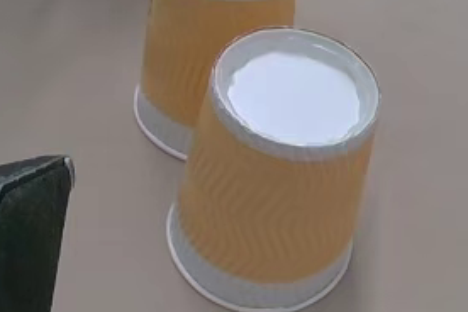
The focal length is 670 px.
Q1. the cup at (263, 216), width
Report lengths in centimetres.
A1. Approx. 6.0cm

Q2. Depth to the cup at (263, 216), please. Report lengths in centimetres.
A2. Approx. 21.2cm

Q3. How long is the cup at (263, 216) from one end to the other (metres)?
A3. Approx. 0.103m

